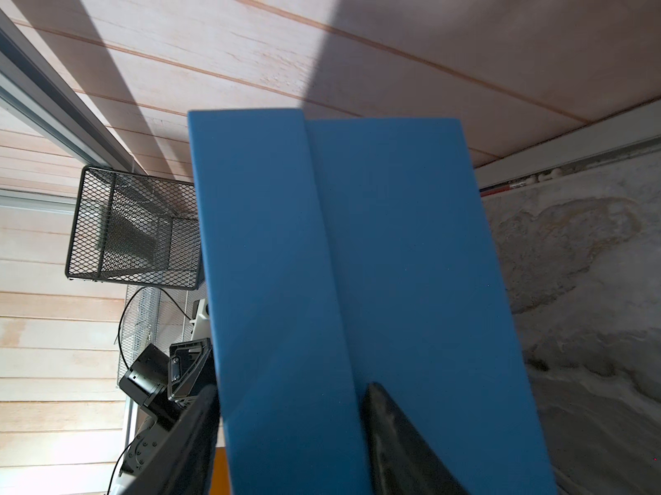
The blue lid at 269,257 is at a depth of 87 mm.
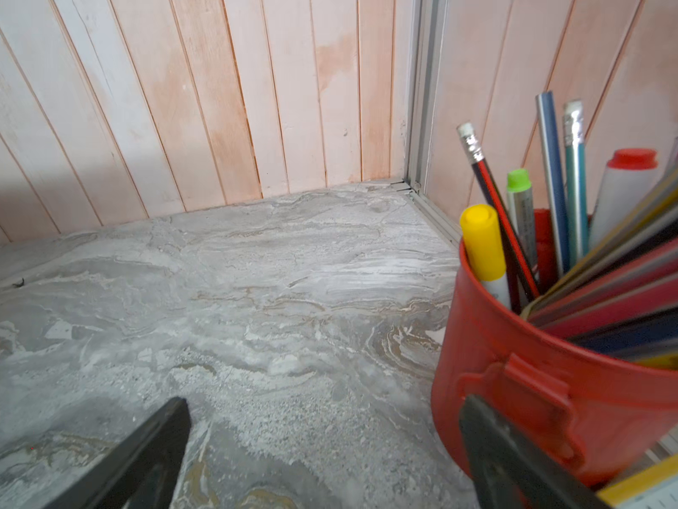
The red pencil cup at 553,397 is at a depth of 102 mm.
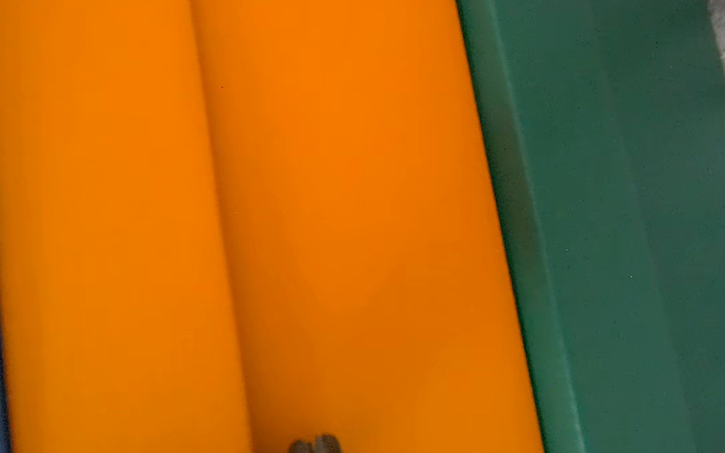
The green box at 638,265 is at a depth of 136 mm.
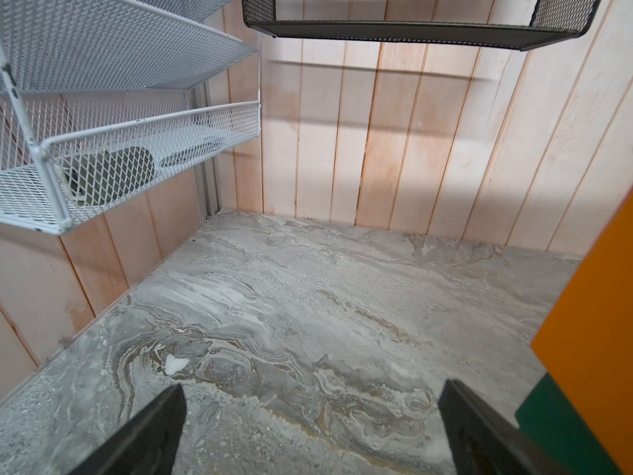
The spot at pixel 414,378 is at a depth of 234 mm.
